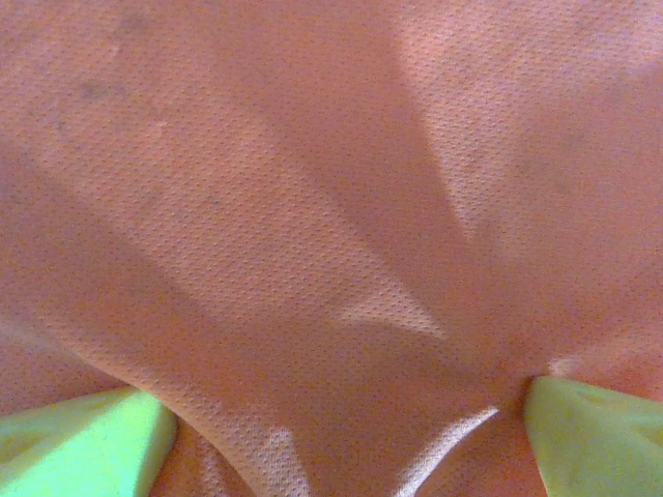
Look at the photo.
Going by the hand-eye camera, the hand must shift toward the cloth at 321,223 up.
The cloth at 321,223 lies at roughly 8.4 centimetres from the camera.
Compared with the fingertips, the cloth at 321,223 sits off to the side by 0.4 centimetres to the left.
